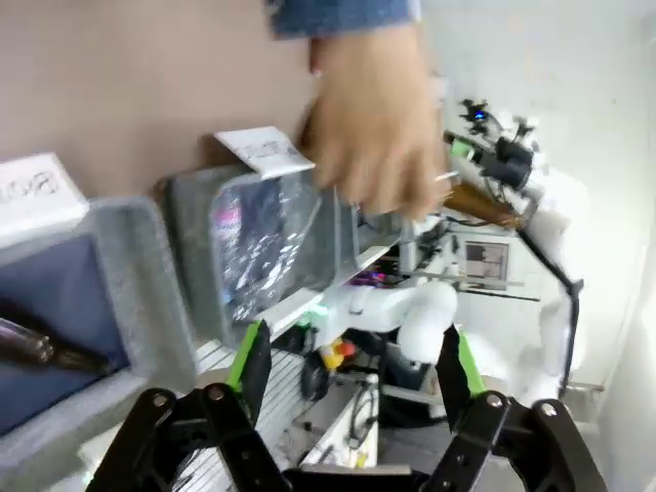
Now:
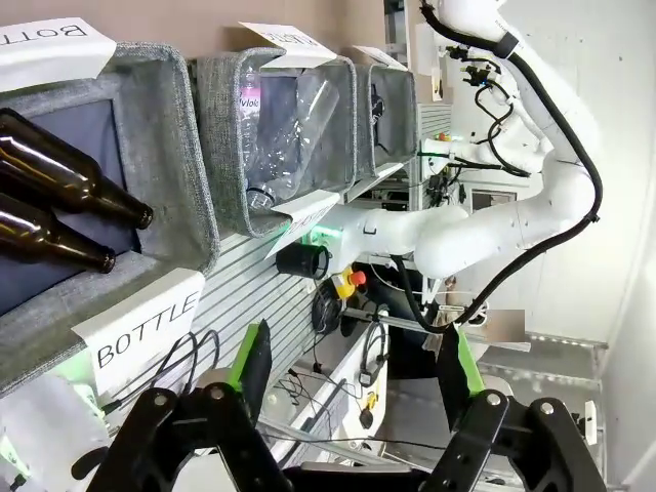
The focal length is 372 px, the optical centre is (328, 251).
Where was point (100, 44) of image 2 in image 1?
[72, 209]
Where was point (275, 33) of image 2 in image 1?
[253, 144]
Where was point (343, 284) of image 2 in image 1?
[332, 354]
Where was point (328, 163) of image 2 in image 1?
[312, 258]
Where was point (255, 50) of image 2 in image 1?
[232, 182]
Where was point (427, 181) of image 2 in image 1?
[419, 238]
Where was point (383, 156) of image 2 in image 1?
[369, 235]
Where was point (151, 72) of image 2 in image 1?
[127, 212]
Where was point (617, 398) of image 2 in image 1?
[613, 438]
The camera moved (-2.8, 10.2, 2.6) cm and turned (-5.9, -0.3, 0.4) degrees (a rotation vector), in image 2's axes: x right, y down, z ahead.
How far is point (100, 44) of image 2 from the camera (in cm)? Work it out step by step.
Match in image 1: (72, 209)
Lens distortion: too large to triangulate
Depth by eye ≈ 22.0 cm
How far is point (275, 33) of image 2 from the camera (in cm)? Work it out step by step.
Match in image 1: (253, 144)
Lens distortion: too large to triangulate
Depth by eye ≈ 44.1 cm
